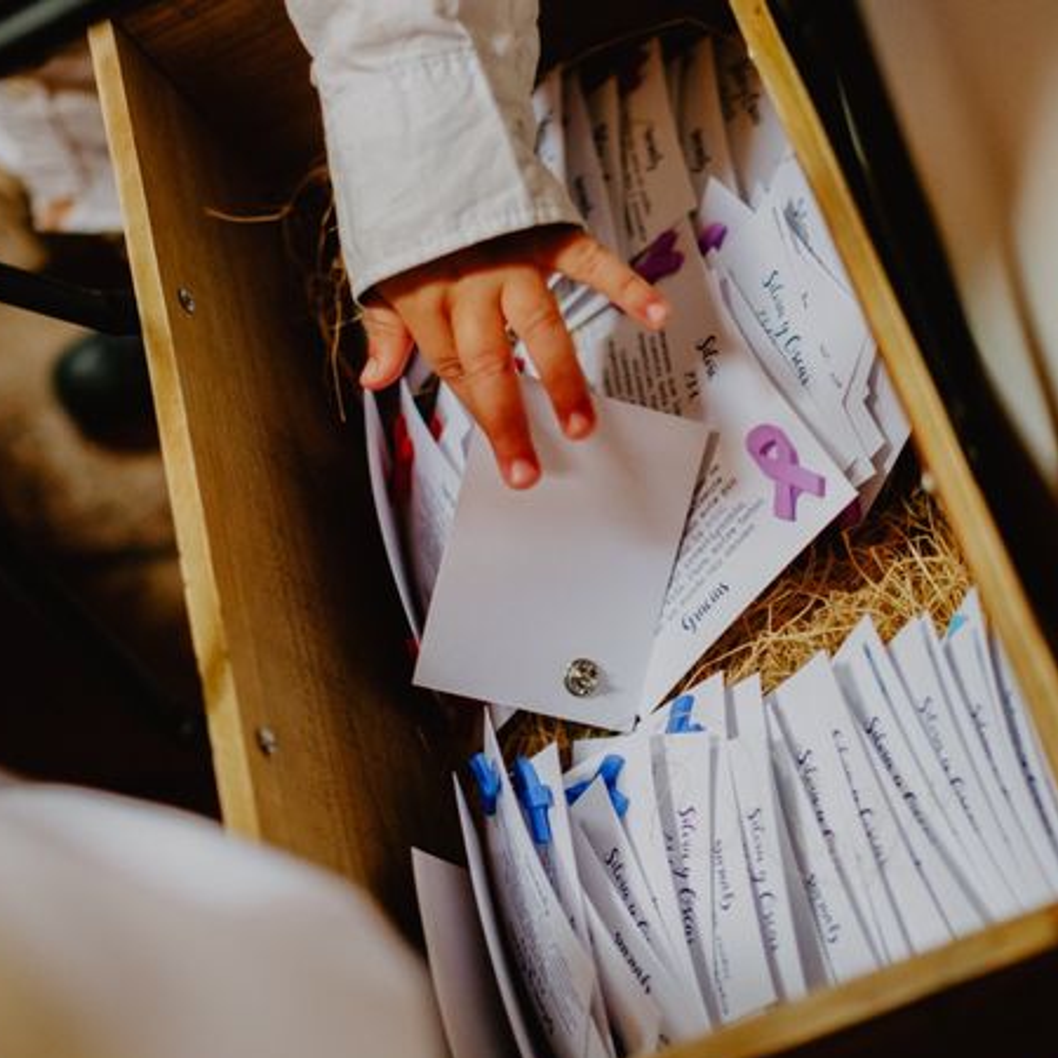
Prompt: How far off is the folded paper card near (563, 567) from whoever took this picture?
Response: The distance between the lens and the folded paper card near (563, 567) is 0.506 metres.

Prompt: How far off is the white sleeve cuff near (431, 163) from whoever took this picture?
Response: The distance between the lens and the white sleeve cuff near (431, 163) is 0.475 metres.

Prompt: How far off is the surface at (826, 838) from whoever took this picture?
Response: The distance between the lens and the surface at (826, 838) is 0.458 metres.

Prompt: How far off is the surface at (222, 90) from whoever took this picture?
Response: The distance between the lens and the surface at (222, 90) is 0.573 metres.

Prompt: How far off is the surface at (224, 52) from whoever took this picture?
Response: The distance between the lens and the surface at (224, 52) is 0.559 metres.

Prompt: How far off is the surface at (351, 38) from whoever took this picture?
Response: The distance between the lens and the surface at (351, 38) is 0.481 metres.

